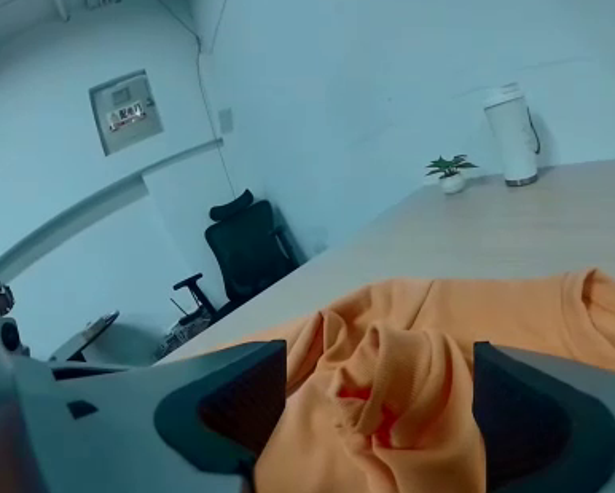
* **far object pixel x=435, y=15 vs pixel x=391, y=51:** pixel x=391, y=51
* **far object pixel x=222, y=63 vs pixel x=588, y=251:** pixel x=222, y=63
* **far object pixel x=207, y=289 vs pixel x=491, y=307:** pixel x=207, y=289
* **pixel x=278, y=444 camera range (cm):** 15.2
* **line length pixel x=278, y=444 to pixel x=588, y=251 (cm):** 32.4
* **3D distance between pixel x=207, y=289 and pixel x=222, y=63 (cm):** 161.4
